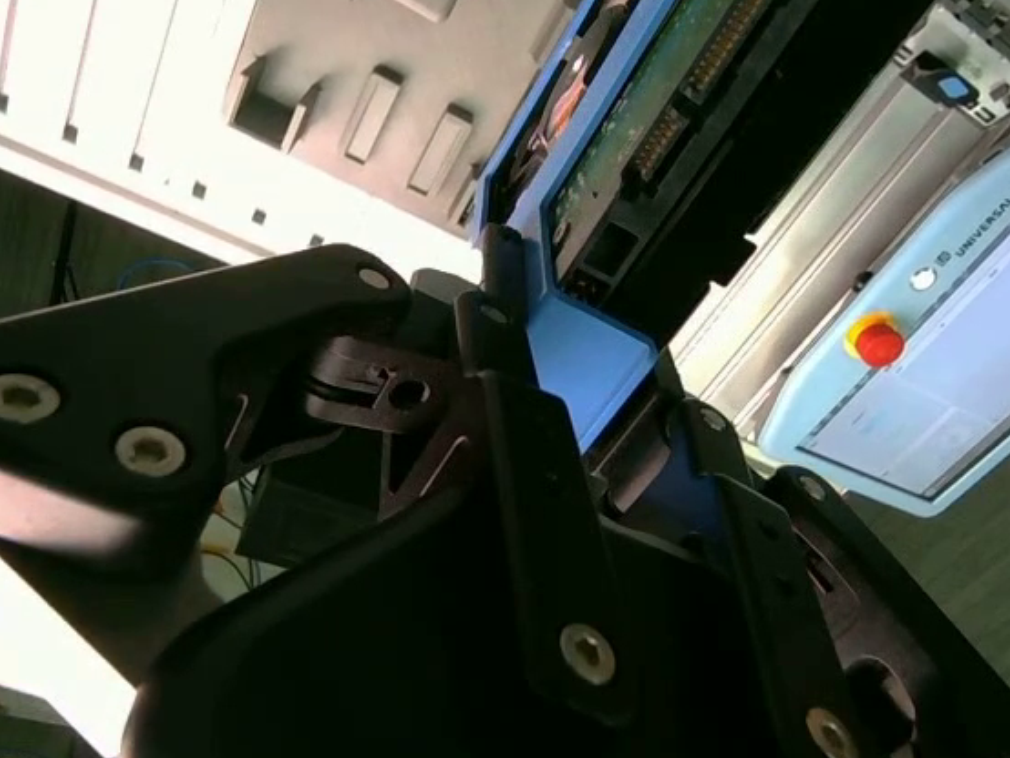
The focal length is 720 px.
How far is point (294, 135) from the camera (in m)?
0.40
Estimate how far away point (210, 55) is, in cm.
42.1
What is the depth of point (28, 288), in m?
1.39
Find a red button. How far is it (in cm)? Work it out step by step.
Pixel: (881, 345)
Opposite edges: (864, 329), (895, 360)
Size in pixels = √((895 - 864)² + (360 - 329)²) = 44 px
True size ≈ 2.9 cm
Depth = focal length × true size / size in pixels = 720 × 2.9 / 44 = 47.5 cm
